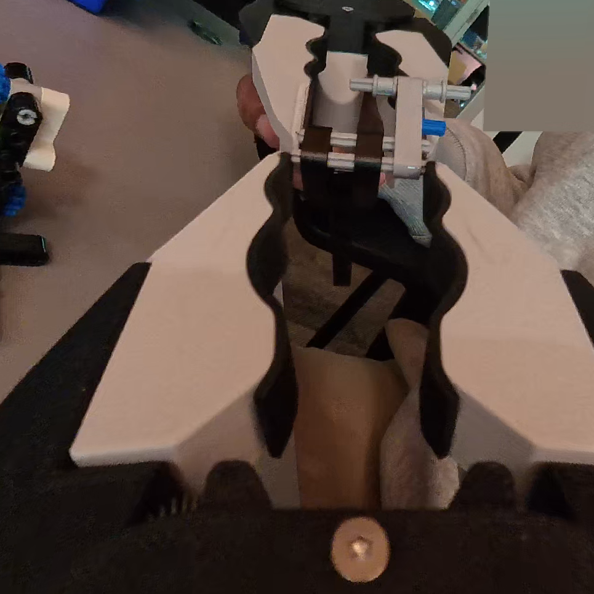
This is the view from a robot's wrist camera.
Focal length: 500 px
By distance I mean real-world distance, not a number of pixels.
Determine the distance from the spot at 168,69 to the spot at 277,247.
297 mm.
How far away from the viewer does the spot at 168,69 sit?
343 mm.
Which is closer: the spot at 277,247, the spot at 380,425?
The spot at 277,247.
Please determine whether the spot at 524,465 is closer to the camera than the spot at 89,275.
Yes.
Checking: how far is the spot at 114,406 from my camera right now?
76 mm.
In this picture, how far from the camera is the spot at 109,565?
57 mm.
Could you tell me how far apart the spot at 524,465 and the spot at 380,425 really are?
223 mm.
